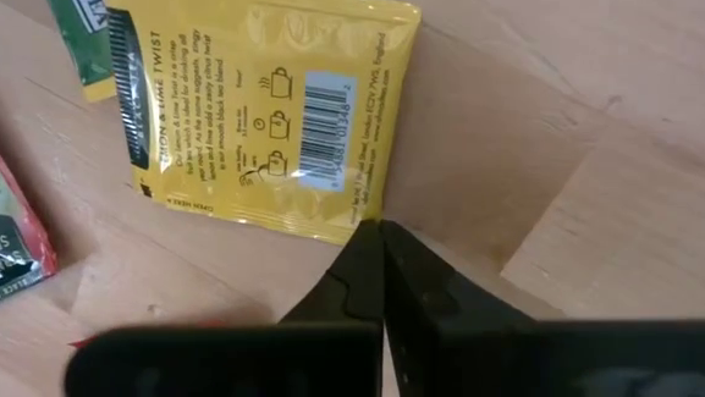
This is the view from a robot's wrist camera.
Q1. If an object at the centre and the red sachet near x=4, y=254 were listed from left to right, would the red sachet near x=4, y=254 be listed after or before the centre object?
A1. before

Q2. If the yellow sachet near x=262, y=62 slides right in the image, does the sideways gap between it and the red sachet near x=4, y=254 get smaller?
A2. no

